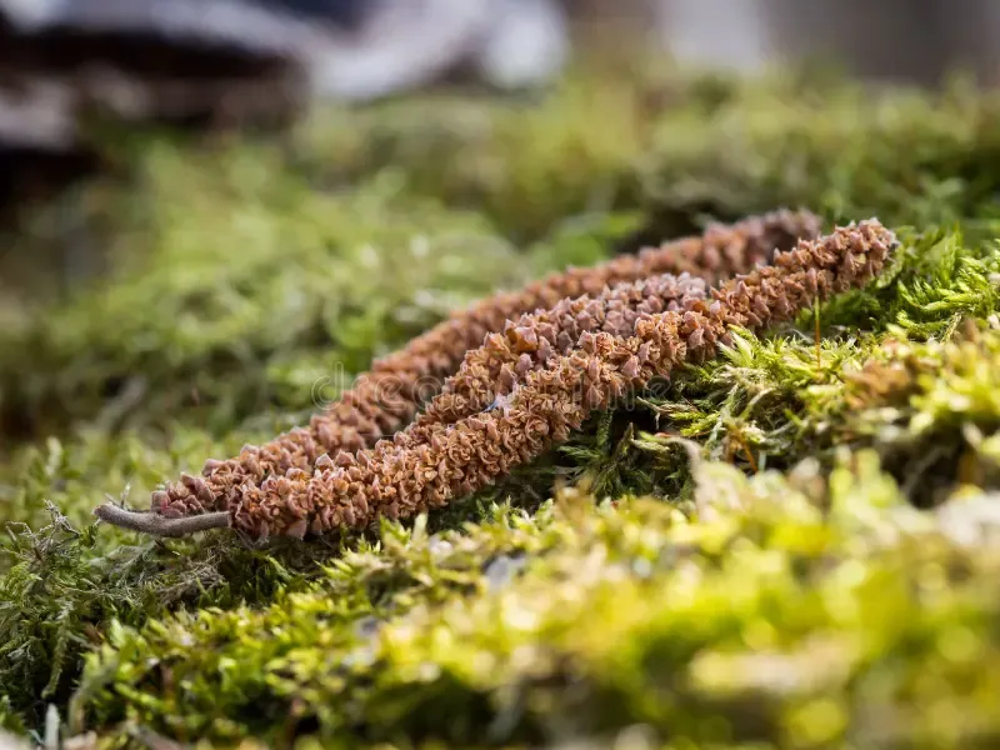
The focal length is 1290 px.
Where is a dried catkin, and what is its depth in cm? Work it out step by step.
Pixel: (553, 395)
Edge pixels: (243, 530), (893, 235)
Size in pixels = √((893 − 243)² + (530 − 235)²) = 714 px
Physical size ≈ 5.4 cm
Depth = focal length × physical size ÷ size in pixels = 1290 × 5.4 ÷ 714 = 9.8 cm
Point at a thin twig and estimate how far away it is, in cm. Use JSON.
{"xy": [160, 521], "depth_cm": 9.5}
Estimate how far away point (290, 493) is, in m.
0.10
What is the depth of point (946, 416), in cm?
8.5
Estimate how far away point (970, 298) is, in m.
0.10
